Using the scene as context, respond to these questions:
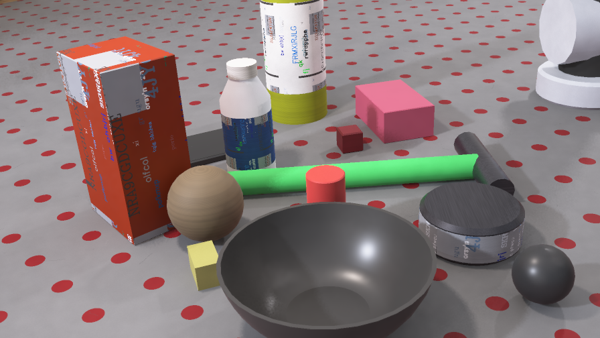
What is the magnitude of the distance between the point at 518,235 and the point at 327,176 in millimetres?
160

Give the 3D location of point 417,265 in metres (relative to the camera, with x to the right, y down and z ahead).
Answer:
(0.084, 0.069, 0.450)

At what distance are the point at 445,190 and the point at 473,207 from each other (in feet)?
0.117

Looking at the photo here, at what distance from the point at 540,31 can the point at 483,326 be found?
1.684 ft

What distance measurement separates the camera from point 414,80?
91.3cm

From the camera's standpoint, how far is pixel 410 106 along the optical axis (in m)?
0.719

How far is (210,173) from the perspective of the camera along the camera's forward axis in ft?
1.747

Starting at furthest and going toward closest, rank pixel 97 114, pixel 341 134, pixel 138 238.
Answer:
pixel 341 134
pixel 138 238
pixel 97 114

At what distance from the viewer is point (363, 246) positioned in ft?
1.619

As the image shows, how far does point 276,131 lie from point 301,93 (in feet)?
0.182

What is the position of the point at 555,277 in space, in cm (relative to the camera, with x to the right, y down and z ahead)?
(17.6, 7.4, 43.5)

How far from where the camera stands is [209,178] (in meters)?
0.528

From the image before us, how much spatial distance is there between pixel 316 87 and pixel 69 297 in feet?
1.309

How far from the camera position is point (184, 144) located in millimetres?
558

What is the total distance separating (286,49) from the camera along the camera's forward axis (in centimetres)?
74.7

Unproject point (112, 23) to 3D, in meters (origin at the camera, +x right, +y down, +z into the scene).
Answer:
(-0.402, -0.312, 1.351)

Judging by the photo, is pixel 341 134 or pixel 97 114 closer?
pixel 97 114

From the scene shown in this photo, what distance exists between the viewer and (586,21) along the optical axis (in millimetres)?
739

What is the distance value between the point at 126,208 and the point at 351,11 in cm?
90.1

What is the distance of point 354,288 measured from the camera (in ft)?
1.574

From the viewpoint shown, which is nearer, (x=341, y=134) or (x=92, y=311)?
(x=92, y=311)

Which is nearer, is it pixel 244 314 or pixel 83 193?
pixel 244 314

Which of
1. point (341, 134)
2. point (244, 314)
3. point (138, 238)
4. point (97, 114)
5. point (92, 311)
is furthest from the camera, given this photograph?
point (341, 134)
